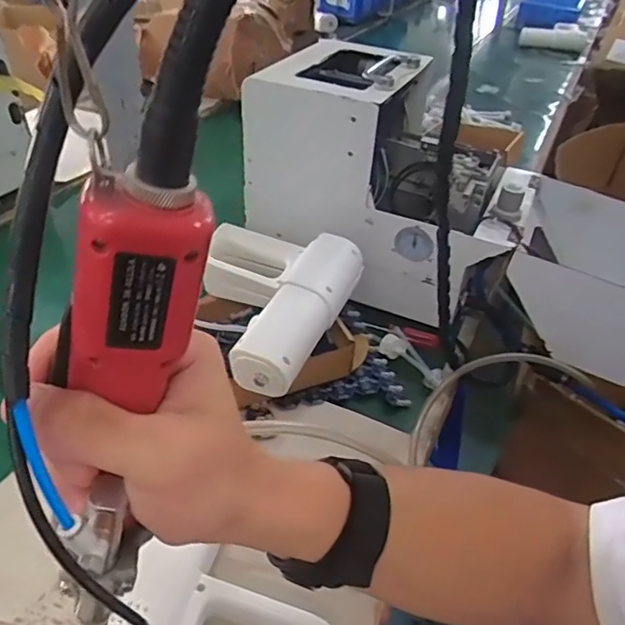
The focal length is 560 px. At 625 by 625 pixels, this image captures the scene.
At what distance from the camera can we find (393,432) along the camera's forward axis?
586 mm

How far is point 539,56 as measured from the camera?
6.960ft

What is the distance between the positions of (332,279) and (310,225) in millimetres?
149

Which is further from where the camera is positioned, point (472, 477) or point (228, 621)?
point (228, 621)

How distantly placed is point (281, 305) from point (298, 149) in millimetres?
208

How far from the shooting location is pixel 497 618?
32.8 cm

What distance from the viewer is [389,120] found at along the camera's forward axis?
0.738 meters

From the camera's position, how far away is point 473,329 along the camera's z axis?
2.537 ft

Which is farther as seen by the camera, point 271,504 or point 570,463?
point 570,463

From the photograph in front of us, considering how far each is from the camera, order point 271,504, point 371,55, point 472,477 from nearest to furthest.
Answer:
point 271,504 < point 472,477 < point 371,55

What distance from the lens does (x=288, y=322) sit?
0.562 meters

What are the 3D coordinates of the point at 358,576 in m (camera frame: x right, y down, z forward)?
(0.023, 0.130, 0.278)

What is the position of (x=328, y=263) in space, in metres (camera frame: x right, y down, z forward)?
(0.018, -0.054, 0.615)

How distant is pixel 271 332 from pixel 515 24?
248.2cm

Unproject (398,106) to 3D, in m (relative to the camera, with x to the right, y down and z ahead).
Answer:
(0.112, -0.269, 0.736)

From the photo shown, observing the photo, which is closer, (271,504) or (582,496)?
(271,504)

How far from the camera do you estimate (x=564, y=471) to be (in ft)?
2.718

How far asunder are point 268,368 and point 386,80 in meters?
0.359

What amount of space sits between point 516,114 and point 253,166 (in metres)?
1.016

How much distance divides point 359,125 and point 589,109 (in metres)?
1.928

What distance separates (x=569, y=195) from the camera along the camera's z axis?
774 millimetres

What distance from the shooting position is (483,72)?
5.772 feet

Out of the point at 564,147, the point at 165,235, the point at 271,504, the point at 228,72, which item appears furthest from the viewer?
the point at 564,147
